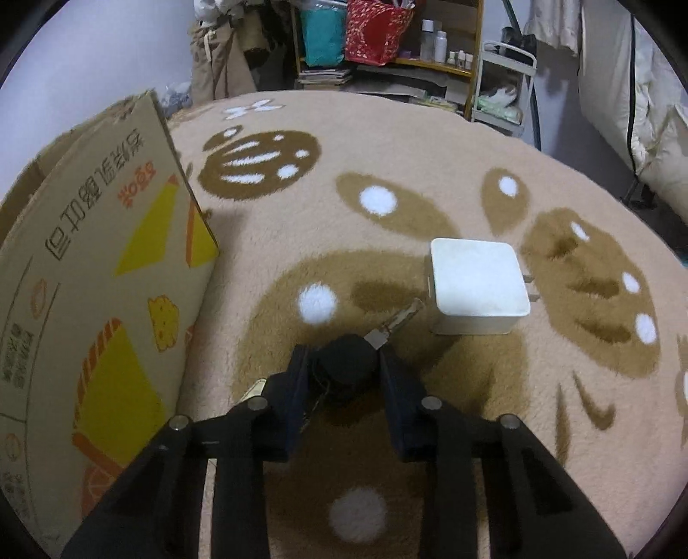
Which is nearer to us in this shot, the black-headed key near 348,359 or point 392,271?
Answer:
The black-headed key near 348,359 is the nearer one.
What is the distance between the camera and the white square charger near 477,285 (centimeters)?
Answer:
About 11.2 centimeters from the camera.
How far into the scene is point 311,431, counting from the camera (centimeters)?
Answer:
9.9 centimeters from the camera.
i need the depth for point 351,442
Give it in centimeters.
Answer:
The camera is 9.7 centimeters from point 351,442.
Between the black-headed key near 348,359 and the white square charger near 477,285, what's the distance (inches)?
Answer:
Somewhere around 2.7 inches.
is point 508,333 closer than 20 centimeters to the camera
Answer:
Yes
